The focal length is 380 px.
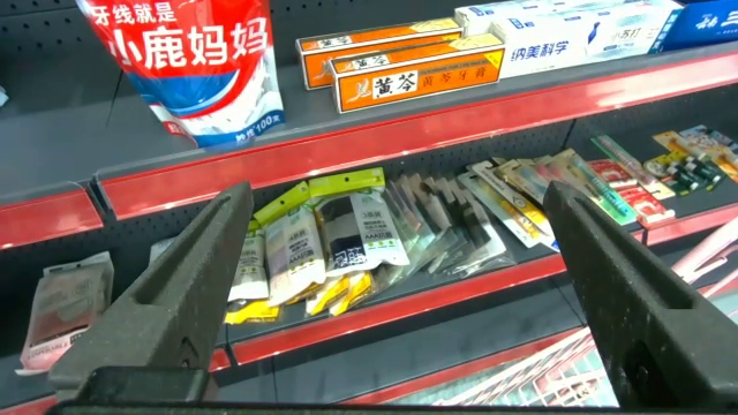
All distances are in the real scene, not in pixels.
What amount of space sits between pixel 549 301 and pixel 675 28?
796 mm

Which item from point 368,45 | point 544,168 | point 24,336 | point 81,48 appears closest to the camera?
point 368,45

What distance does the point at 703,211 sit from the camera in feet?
2.873

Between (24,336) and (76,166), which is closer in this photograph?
(76,166)

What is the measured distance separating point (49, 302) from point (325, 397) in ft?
1.983

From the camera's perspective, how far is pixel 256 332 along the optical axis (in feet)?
2.218

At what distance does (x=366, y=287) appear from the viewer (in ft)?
2.181

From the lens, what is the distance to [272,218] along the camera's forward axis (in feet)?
2.546

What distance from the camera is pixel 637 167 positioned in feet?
3.061

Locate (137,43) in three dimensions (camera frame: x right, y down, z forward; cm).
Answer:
(-18.1, -12.9, 30.2)

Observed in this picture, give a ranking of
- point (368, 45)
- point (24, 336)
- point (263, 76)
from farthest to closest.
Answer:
point (24, 336) → point (368, 45) → point (263, 76)

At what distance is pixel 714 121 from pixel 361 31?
1.169 metres

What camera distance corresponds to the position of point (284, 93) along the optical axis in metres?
0.424

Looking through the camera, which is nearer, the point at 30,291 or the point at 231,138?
the point at 231,138

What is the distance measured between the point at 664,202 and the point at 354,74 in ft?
2.892

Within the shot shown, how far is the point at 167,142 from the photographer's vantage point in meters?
0.379

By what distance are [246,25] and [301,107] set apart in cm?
11.4

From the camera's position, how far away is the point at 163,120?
14.71 inches

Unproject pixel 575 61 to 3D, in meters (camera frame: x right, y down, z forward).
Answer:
(0.248, -0.169, 0.446)

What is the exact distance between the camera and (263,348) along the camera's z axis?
0.682 metres

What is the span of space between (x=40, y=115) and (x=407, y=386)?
0.887 metres

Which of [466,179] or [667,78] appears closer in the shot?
[667,78]

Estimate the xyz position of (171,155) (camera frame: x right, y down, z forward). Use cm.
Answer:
(-18.5, -4.8, 36.3)
